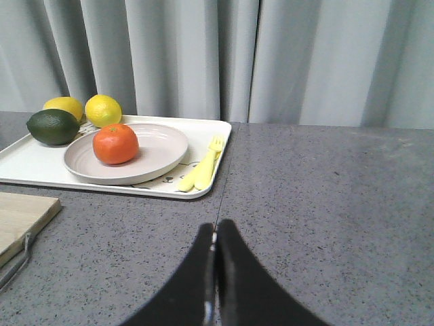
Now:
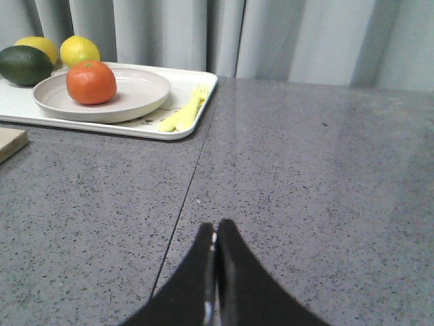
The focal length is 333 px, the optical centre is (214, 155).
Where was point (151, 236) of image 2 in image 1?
hidden
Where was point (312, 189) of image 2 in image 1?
[326, 250]
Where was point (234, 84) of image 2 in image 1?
[247, 131]
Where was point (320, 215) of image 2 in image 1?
[335, 280]
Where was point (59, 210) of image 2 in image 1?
[93, 282]
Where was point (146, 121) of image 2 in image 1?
[167, 179]
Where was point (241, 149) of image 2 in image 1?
[257, 205]
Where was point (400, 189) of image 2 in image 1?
[412, 246]
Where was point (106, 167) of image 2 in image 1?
[132, 232]
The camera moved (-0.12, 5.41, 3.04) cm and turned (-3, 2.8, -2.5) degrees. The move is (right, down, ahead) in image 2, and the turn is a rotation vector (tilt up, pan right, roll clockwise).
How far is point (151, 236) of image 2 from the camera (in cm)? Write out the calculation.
Same point in image 1: hidden, so can't triangulate
Depth by eye ≈ 28.4 cm
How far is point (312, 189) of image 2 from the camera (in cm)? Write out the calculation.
Same point in image 1: (326, 250)
Lens distortion: small
Corrected for the turn = (326, 250) rotated by (3, -2.8, 2.5) degrees = (303, 234)
Shift in y = 234 − 189 = 45 px
Pixels from centre = 234 − 155 = 79 px
Depth = (focal length × move down − pixels from centre × move ahead) / shift = (333 × 5.41 − 79 × 3.04) / 45 = (1801.53 − 240.16) / 45 = 1561.37 / 45 = 34.7 cm
